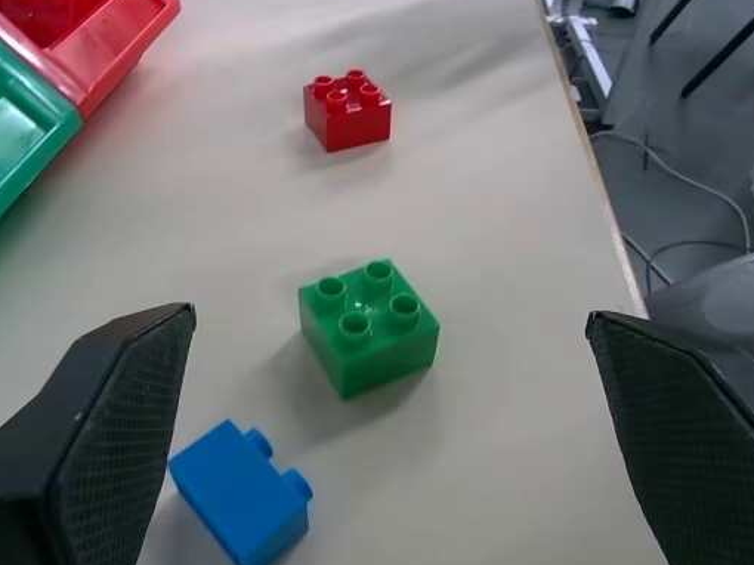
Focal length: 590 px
(1) How wide does the blue block at pixel (253, 506) measure?
Solution: Around 20 mm
(2) Judging by the image, how wide do you think the red block at pixel (348, 110) is?
Solution: Around 40 mm
(3) I want to know how far the blue block at pixel (253, 506) is from the camera.
Solution: Around 135 mm
(4) Please tell me the depth of the red block at pixel (348, 110) as seen from the camera.
Solution: Around 252 mm
(5) Could you tell me how long the blue block at pixel (253, 506) is in the real world?
Solution: Around 34 mm
